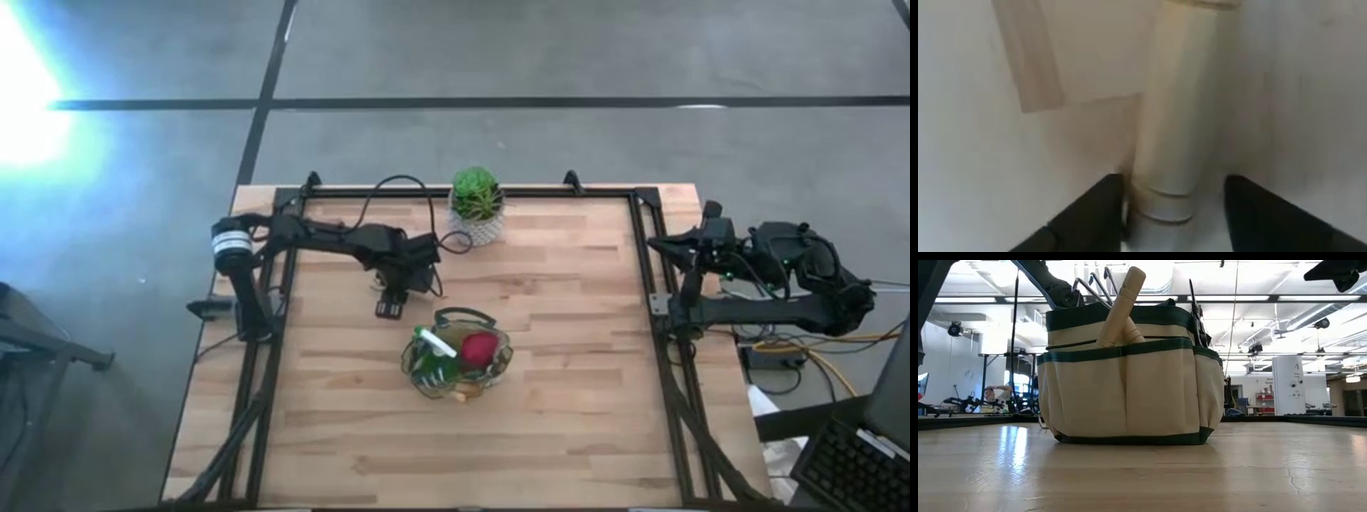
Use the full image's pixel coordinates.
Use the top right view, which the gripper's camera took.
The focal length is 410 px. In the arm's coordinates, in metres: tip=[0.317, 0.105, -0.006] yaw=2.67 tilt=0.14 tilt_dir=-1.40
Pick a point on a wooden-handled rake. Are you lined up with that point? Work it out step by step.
Wooden-handled rake: pixel (1184, 80)
Where the gripper would land: (1177, 191)
Gap right in the image ≈ 0.001 m
Gap up in the image ≈ 0.033 m
Image right, in the arm's axes = (cos(yaw), sin(yaw)) = (cos(2.67), sin(2.67)) = (-0.891, 0.454)
Image up, in the arm's axes = (-sin(yaw), cos(yaw)) = (-0.454, -0.891)
Move = gap right * image right + gap up * image up = 0.001 * (-0.891, 0.454) + 0.033 * (-0.454, -0.891) = (-0.016, -0.029) m
Target = tip + move = (0.317, 0.105) + (-0.016, -0.029) = (0.301, 0.076) m
Length of the move = sqrt((-0.016)^2 + (-0.029)^2) = 0.033 m
Lined up (within 0.02 m)? 0.033 >= 0.02, so no
